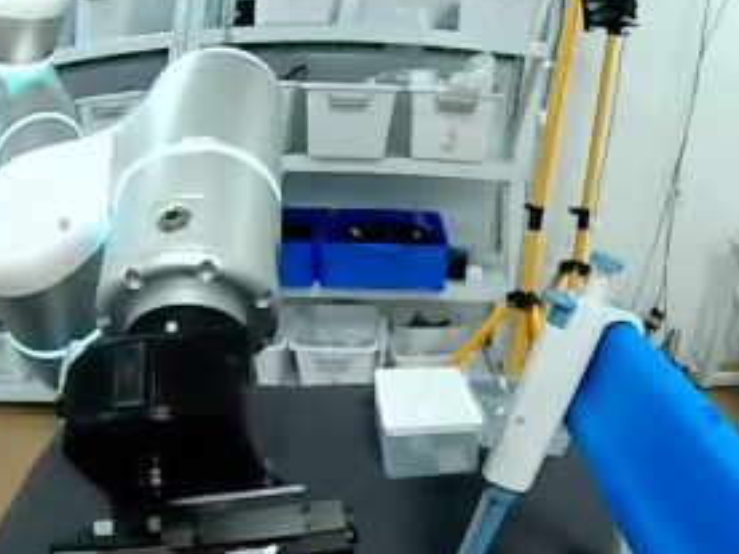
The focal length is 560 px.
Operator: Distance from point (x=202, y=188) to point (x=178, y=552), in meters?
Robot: About 0.159 m, straight-line.
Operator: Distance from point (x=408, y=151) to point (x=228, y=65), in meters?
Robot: About 1.519 m, straight-line.
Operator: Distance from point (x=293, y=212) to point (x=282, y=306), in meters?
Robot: About 0.387 m, straight-line.
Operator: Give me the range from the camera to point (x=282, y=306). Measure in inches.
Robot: The camera is 86.9 in from point (x=282, y=306).
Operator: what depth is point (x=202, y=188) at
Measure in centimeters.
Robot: 26.2 cm.
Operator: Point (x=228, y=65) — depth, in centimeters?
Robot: The camera is 33.3 cm from point (x=228, y=65).
